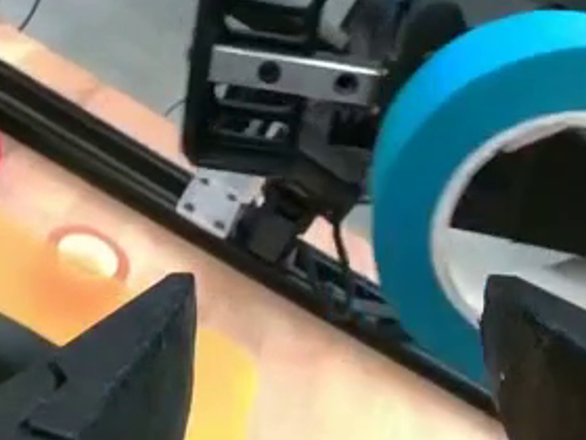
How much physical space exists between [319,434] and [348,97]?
14.83 inches

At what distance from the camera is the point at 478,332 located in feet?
0.373

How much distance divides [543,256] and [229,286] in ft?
1.518

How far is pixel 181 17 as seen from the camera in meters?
3.397

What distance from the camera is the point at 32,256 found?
0.402 metres

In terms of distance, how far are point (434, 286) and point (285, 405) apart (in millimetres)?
418

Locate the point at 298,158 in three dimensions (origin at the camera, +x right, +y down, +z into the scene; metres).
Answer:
(0.001, -0.019, 0.208)

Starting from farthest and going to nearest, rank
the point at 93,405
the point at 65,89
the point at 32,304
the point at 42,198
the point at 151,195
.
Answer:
the point at 65,89 > the point at 151,195 > the point at 42,198 > the point at 32,304 > the point at 93,405

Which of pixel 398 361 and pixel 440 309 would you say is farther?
pixel 398 361

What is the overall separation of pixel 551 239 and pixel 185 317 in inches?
2.70

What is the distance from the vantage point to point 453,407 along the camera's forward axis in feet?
2.038

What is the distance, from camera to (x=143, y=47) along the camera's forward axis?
2881mm

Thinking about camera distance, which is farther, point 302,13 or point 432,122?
point 302,13

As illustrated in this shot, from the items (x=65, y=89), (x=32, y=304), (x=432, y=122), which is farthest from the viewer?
(x=65, y=89)

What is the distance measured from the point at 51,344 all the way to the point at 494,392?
12.21 inches

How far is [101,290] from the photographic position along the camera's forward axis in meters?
0.411

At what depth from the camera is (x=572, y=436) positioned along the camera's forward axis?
0.270 ft

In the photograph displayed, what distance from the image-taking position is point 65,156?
573mm

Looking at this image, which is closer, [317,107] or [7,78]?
[317,107]

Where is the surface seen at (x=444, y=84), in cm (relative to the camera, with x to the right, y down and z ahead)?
(2.3, -2.1, 10.5)

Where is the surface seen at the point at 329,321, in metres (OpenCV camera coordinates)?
(0.032, 0.090, 0.615)

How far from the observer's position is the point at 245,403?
15.52 inches

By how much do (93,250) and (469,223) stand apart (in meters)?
0.403
